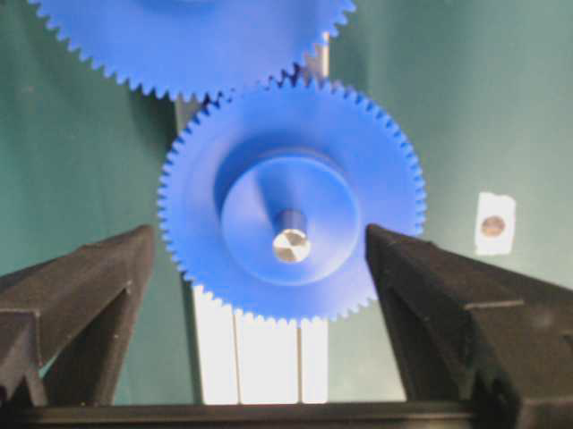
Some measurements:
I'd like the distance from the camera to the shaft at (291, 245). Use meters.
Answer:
0.191 m
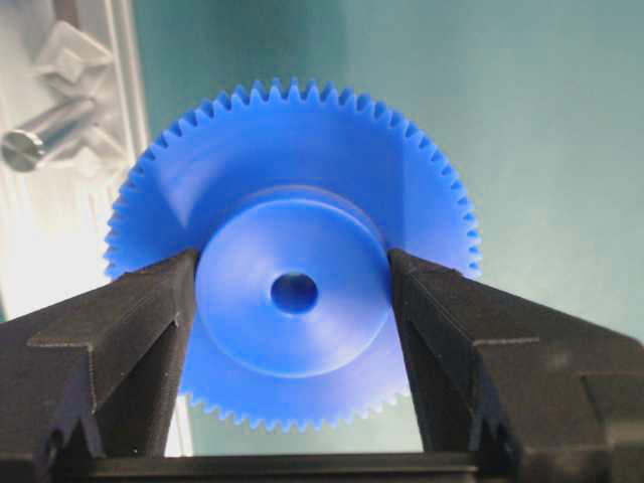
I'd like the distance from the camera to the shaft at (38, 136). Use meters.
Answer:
0.179 m
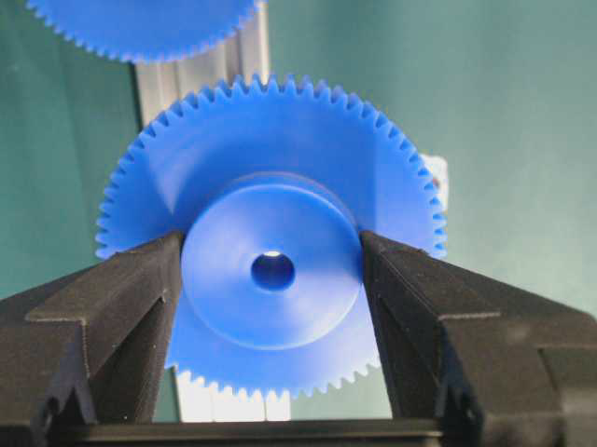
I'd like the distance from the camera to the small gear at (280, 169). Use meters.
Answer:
0.163 m
